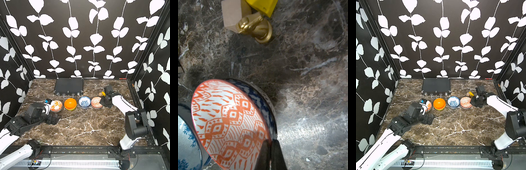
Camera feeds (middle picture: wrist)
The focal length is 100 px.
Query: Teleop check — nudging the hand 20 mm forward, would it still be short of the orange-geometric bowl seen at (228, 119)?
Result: Yes
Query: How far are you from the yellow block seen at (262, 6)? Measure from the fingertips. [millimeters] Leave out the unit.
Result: 157
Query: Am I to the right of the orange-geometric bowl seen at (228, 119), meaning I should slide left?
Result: Yes
